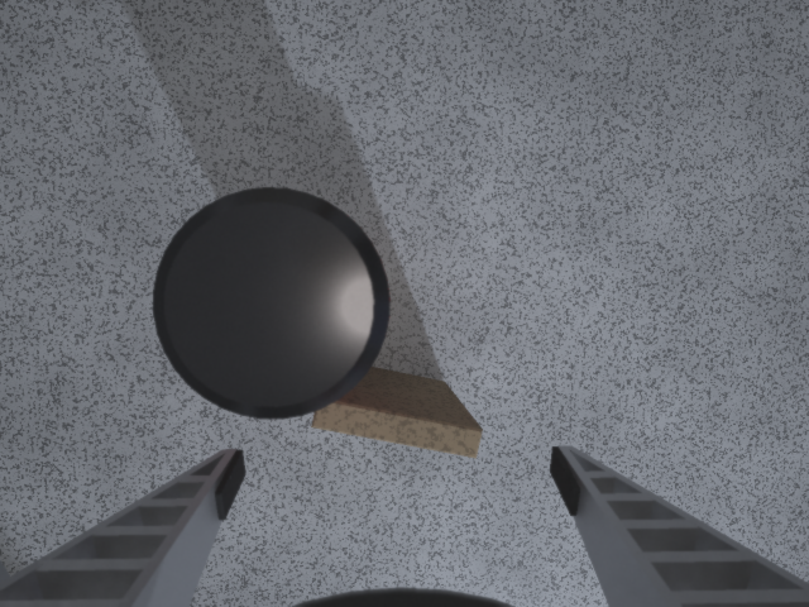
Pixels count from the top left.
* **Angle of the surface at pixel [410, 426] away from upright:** 90 deg
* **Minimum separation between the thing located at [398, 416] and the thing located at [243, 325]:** 0.8 centimetres
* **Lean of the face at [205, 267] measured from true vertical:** 90 deg
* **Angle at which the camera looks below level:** 84 deg
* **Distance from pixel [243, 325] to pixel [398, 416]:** 7.6 centimetres
